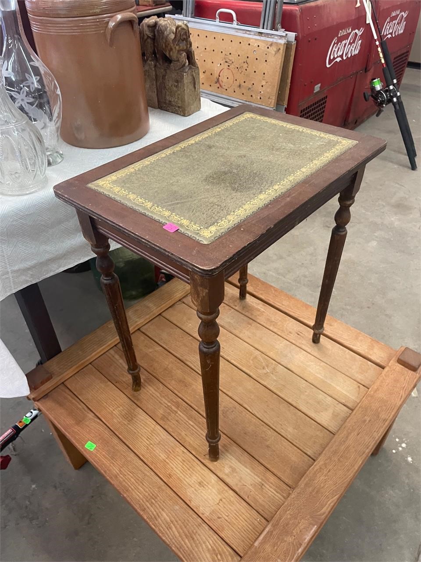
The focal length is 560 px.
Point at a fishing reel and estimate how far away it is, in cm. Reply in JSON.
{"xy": [379, 95], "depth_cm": 218.1}
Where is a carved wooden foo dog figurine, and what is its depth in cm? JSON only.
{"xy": [169, 66], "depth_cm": 114.9}
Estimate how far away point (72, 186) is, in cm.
88.2
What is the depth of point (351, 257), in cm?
189.7
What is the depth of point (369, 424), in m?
1.064
